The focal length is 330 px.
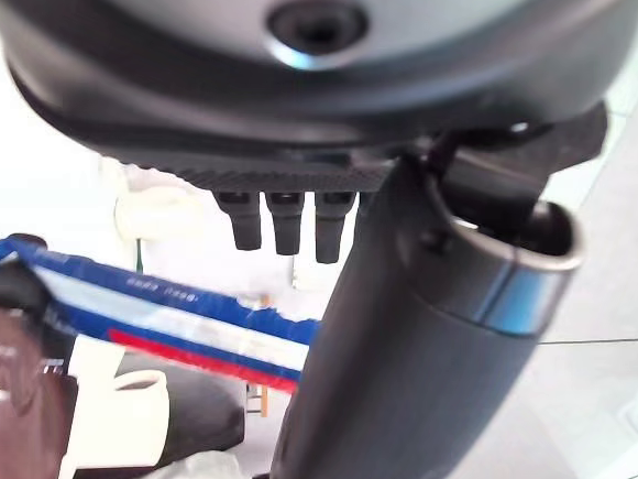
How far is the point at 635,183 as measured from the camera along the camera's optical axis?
75.8 centimetres

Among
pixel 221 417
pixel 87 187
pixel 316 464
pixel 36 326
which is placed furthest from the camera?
pixel 221 417

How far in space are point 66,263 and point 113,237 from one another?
0.408 meters

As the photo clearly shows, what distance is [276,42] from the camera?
4.4 centimetres

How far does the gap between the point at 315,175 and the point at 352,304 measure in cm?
4.6

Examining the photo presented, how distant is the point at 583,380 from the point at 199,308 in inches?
48.16

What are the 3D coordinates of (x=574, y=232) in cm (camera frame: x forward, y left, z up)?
(5.1, -3.8, 0.1)

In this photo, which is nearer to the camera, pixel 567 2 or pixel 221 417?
pixel 567 2

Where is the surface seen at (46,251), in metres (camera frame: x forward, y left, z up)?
(0.146, 0.123, -0.006)

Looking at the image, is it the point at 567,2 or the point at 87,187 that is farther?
the point at 87,187

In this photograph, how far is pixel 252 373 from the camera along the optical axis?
13.7 centimetres

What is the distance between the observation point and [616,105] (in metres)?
0.688

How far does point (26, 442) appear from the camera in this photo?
104mm

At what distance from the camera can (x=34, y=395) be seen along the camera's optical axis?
10.8 centimetres

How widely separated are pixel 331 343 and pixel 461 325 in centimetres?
2.4

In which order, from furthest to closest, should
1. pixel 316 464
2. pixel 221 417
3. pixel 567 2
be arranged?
1. pixel 221 417
2. pixel 316 464
3. pixel 567 2

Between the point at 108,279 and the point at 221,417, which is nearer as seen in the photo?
the point at 108,279

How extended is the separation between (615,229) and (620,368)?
46.6cm

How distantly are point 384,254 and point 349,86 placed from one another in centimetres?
2.6

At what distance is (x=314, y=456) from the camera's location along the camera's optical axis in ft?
0.216

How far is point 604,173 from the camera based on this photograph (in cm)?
73.7

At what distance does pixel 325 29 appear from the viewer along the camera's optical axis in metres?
0.043

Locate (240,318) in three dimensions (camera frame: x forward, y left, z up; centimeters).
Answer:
(14.7, 3.6, -3.6)
